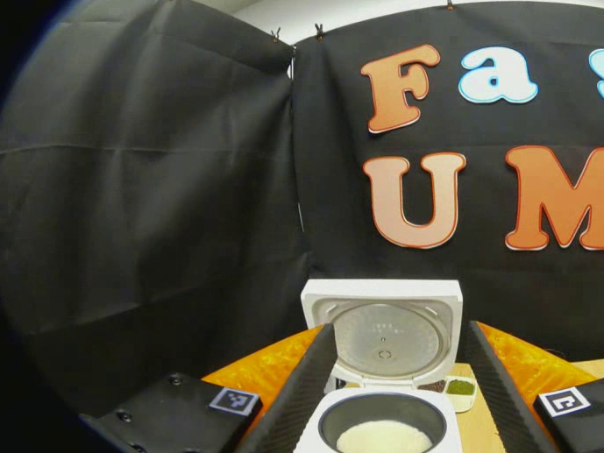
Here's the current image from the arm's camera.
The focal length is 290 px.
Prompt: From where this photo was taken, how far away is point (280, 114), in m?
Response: It's about 1.053 m away.

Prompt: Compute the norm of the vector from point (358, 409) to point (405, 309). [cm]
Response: Approximately 28.1 cm.

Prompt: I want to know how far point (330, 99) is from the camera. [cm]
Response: It's roughly 100.4 cm from the lens.

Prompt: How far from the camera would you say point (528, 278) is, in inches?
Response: Roughly 22.4 in from the viewpoint.

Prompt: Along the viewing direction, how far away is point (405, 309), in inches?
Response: The camera is 14.0 in from point (405, 309).

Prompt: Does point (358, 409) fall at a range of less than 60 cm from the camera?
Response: Yes

